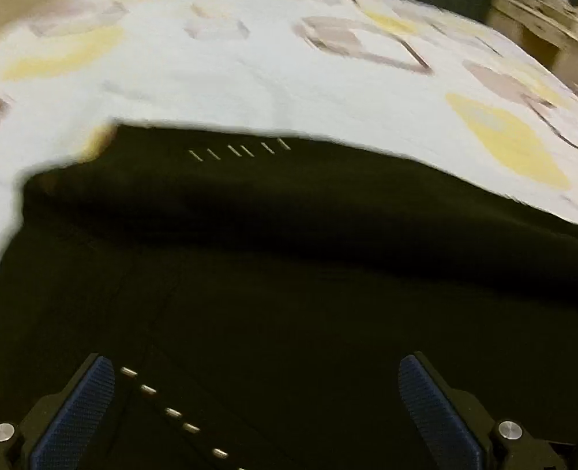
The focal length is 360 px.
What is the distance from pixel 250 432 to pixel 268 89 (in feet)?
1.255

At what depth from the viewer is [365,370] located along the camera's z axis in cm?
18.4

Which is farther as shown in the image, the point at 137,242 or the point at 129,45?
the point at 129,45

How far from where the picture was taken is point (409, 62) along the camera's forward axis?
23.11 inches

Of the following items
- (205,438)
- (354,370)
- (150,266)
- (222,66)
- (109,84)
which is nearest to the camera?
(205,438)

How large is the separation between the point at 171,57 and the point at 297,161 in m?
0.336

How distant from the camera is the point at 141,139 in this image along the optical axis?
31.2 cm

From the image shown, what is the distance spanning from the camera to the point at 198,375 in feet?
0.554

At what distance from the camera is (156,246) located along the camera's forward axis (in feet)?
0.710

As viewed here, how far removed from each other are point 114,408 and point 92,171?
16.3 cm

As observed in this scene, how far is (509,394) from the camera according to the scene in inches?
7.21

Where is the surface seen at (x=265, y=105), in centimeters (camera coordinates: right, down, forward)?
(-2.4, -14.8, 38.4)

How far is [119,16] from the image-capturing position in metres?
0.667

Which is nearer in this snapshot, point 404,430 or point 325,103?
point 404,430

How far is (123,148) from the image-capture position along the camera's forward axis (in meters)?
0.301

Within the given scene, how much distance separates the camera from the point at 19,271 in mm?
189

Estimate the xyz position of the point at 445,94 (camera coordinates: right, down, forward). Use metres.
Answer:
(0.257, -0.229, 0.504)

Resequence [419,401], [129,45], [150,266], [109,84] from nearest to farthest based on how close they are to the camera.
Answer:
[419,401] → [150,266] → [109,84] → [129,45]

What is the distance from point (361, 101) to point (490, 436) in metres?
0.423

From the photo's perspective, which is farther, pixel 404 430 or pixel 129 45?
pixel 129 45

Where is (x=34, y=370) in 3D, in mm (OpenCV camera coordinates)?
(-143, 75, 152)

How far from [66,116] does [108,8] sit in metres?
0.662

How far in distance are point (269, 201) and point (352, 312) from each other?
8.6 cm
